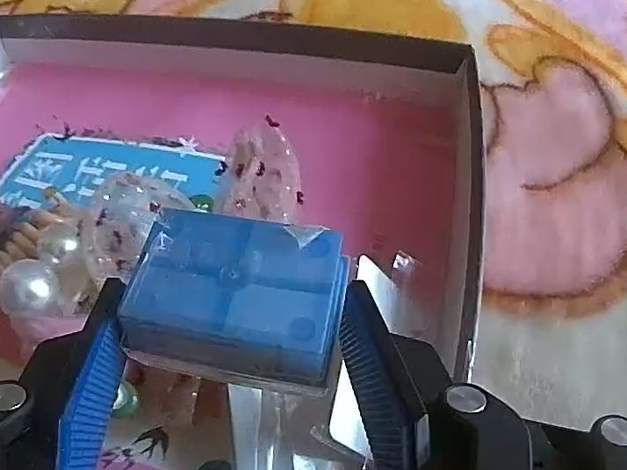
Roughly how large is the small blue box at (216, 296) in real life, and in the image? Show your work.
Actual size ≈ 4.2 cm
Edges: (129, 284), (339, 315)
Size in pixels = sqrt((339 - 129)^2 + (315 - 284)^2) = 212 px
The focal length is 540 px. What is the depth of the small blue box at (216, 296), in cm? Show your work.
Distance from the camera = focal length * actual size / size in pixels = 540 * 4.2 / 212 = 10.7 cm
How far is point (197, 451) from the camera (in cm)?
15.9
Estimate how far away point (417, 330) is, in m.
0.176
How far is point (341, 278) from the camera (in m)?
0.103
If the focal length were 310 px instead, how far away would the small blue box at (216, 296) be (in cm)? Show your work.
Distance from the camera = focal length * actual size / size in pixels = 310 * 4.2 / 212 = 6.1 cm
